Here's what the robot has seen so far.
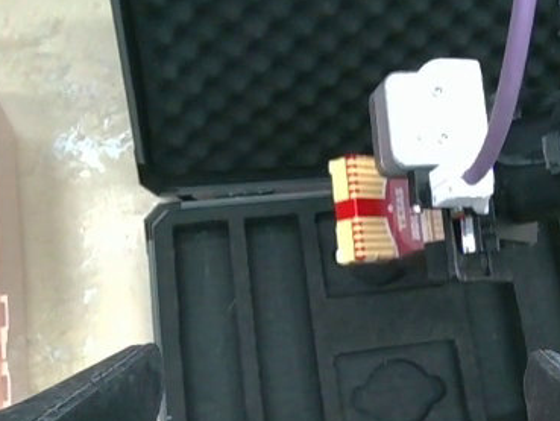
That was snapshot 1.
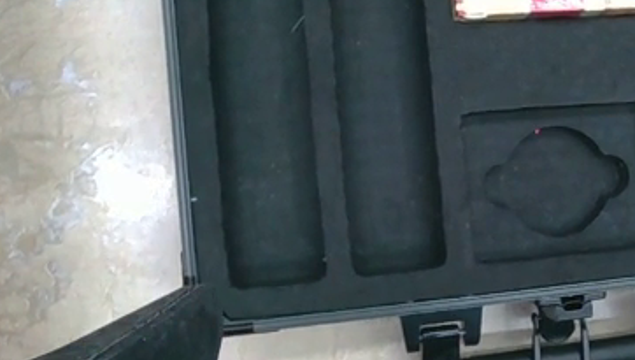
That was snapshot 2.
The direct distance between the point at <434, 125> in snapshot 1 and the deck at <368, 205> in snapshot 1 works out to fourteen centimetres.
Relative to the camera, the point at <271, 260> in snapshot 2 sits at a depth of thirty-five centimetres.
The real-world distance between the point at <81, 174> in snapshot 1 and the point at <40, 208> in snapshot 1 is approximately four centimetres.
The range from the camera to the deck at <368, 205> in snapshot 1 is forty-one centimetres.
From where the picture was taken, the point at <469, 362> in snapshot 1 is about forty-six centimetres away.
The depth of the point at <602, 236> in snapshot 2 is thirty-four centimetres.
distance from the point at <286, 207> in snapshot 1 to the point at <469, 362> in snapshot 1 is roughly eighteen centimetres
